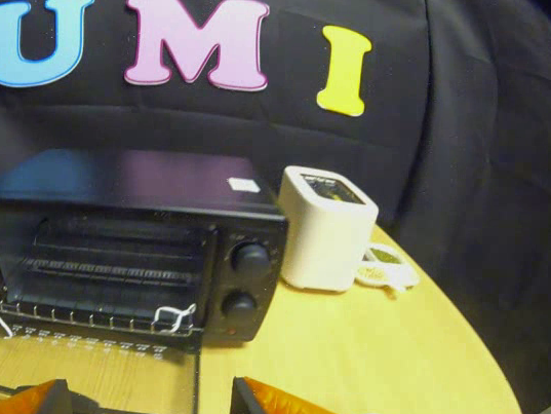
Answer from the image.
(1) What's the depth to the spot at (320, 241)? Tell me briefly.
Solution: 19 inches, roughly.
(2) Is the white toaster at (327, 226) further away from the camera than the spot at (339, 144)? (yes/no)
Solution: no
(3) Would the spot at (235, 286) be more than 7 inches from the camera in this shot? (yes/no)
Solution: yes
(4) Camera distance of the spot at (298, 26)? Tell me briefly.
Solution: Somewhere near 32 inches.
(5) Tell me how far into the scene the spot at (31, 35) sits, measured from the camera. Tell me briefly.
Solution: Roughly 23 inches.
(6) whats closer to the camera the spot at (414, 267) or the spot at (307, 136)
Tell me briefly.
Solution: Closer: the spot at (414, 267)
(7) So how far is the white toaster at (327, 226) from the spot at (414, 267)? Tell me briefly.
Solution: roughly 13 inches
